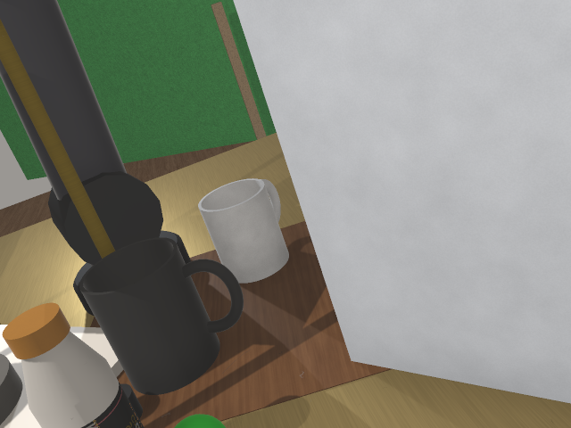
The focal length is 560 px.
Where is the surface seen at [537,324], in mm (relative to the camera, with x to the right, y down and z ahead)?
(136, 60, 304)

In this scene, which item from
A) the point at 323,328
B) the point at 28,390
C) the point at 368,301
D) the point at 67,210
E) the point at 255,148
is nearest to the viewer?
the point at 28,390

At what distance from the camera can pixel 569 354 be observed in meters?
0.303

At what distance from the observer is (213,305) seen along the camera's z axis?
1.752ft

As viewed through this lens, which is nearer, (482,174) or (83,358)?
(482,174)

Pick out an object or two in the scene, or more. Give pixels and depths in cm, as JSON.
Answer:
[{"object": "bottle", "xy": [66, 374], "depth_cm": 29.0}, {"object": "mug", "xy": [246, 228], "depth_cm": 52.8}]

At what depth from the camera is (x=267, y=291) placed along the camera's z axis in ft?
1.731

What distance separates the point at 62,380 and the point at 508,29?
10.65 inches

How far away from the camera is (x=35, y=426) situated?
43.2 centimetres

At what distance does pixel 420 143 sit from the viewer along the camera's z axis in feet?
0.940

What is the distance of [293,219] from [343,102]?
0.360 m

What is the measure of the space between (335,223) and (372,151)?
0.196 ft

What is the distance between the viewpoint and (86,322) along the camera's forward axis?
1.912 feet

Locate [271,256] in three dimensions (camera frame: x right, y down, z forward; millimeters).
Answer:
(-13, 41, 548)

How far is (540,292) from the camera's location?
293 millimetres

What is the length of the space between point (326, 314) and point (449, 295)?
0.157m

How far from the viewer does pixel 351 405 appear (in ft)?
1.211
